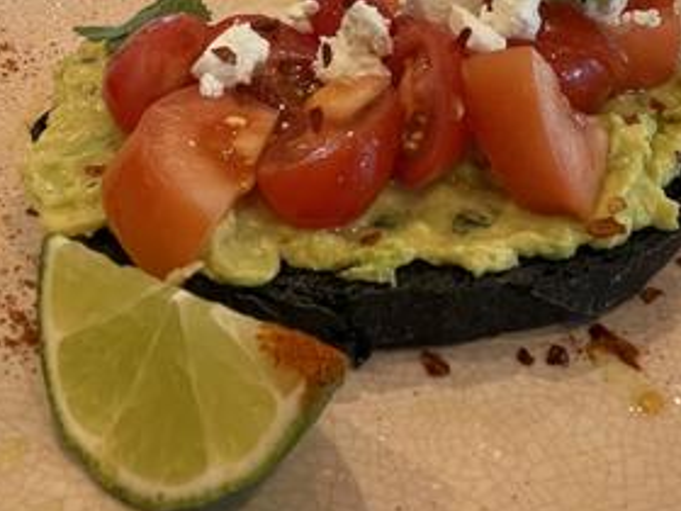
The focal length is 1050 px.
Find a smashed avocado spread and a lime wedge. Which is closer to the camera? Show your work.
Smashed avocado spread: pixel (395, 212), depth: about 19.8 cm
Lime wedge: pixel (171, 383), depth: about 15.0 cm
Compare the depths: 15.0 < 19.8
Closer: lime wedge
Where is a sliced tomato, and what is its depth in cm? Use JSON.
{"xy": [183, 173], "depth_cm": 18.6}
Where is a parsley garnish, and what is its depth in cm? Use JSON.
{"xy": [149, 15], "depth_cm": 23.0}
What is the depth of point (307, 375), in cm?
14.8
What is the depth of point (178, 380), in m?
0.150
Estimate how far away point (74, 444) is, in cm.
15.1
